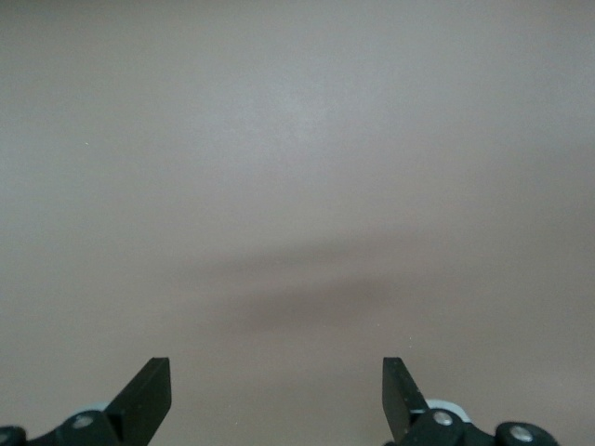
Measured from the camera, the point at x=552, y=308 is 0.605 m away.
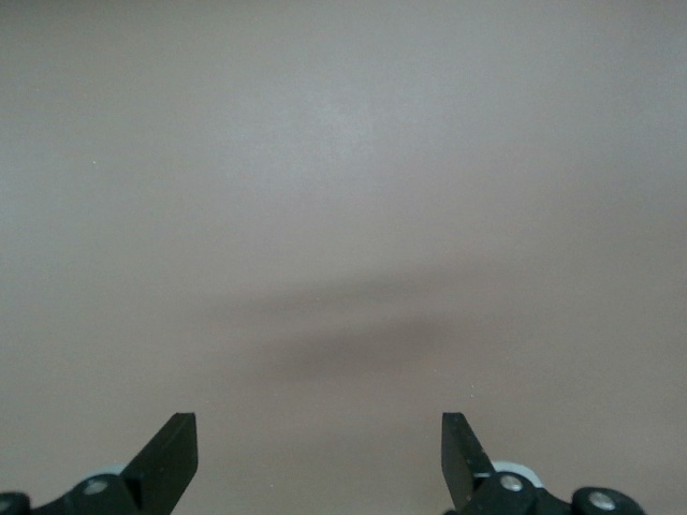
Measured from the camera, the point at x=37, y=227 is 0.574 m away.
